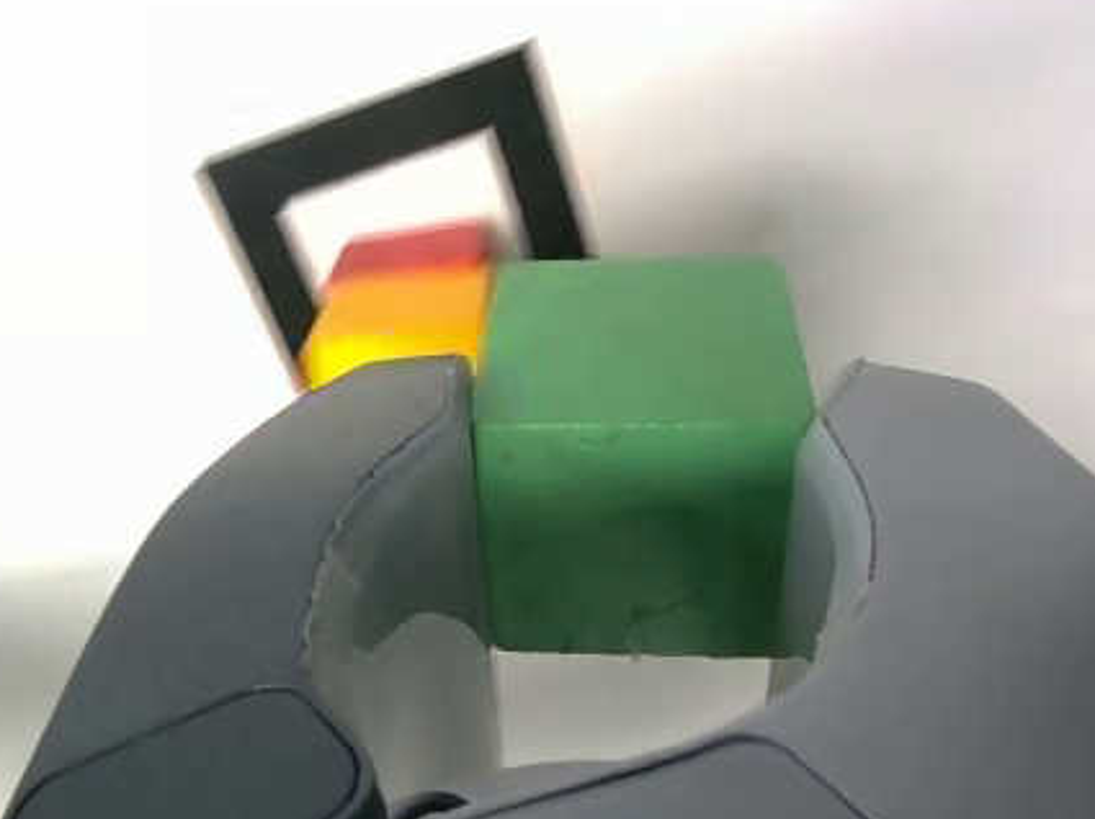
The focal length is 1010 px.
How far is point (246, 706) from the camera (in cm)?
7.4
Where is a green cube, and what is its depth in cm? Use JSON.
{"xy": [645, 400], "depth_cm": 11.3}
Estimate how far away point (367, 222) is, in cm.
28.5
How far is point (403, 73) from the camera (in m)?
0.27
